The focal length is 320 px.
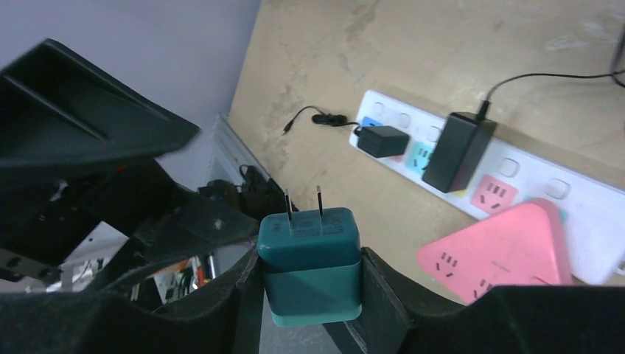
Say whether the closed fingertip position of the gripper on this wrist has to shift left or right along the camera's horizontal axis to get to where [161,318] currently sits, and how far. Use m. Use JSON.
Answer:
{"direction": "left", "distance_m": 0.021}

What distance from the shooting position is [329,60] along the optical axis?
506 mm

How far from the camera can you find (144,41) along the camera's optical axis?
0.60 metres

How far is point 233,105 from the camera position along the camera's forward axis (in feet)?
2.44

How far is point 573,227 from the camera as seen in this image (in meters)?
0.27

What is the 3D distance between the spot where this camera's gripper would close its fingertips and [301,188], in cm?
42.9

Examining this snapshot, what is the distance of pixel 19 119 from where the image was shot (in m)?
0.13

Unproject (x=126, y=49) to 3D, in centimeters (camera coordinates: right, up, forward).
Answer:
(-35.9, 24.6, 59.1)

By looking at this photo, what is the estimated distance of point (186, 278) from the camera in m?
0.91

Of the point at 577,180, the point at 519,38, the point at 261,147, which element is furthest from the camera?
the point at 261,147

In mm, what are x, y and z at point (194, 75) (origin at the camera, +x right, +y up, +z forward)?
(-271, 231, 693)

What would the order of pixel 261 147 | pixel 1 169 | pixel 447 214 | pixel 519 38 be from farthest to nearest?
pixel 261 147
pixel 447 214
pixel 519 38
pixel 1 169

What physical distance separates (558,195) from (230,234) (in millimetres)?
273

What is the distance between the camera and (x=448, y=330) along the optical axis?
0.05m

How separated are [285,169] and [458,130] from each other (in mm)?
372

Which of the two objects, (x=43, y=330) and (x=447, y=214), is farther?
(x=447, y=214)

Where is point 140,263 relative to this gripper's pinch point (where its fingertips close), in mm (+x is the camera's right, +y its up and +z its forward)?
(-115, -28, 61)

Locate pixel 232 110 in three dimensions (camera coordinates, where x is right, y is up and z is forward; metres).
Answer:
(-0.200, 0.164, 0.745)

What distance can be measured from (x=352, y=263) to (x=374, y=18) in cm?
41.0

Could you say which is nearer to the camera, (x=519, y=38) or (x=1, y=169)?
(x=1, y=169)

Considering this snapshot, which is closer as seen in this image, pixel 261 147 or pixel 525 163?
pixel 525 163

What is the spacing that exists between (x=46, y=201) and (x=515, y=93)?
38.8 centimetres

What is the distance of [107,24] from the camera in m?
0.55

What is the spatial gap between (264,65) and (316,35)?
158 mm

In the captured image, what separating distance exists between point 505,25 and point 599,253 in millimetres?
229

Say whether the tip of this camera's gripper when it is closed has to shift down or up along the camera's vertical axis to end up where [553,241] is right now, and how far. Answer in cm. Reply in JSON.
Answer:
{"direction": "down", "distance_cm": 2.2}

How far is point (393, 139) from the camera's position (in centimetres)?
35.8
